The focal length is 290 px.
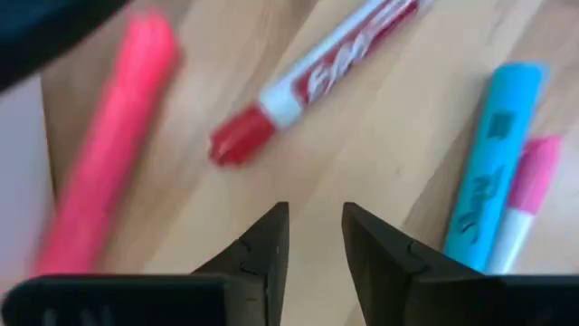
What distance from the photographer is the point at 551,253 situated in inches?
5.66

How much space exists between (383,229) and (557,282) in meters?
0.047

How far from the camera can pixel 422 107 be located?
13.5 cm

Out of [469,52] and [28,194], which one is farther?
[469,52]

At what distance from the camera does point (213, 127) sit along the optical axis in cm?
12.7

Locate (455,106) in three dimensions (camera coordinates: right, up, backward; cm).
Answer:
(7.7, 2.8, -13.6)

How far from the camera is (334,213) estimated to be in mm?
134

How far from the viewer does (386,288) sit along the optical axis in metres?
0.070

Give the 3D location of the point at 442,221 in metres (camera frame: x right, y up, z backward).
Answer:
(0.072, -0.026, -0.138)

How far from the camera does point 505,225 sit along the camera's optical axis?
0.432 feet

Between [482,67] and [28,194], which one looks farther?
[482,67]

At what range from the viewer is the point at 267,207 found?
13.1 centimetres

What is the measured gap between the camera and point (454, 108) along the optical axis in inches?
5.36

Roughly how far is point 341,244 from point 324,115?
5.9 cm

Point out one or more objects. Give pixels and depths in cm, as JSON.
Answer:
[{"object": "red-capped marker", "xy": [316, 77], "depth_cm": 12.3}, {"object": "cyan marker", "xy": [497, 155], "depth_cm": 12.5}, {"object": "pink-and-white marker", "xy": [524, 199], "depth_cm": 13.2}, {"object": "pink marker", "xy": [108, 155], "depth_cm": 11.8}]

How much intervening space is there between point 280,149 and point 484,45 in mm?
108

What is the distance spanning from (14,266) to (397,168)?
16.3 cm
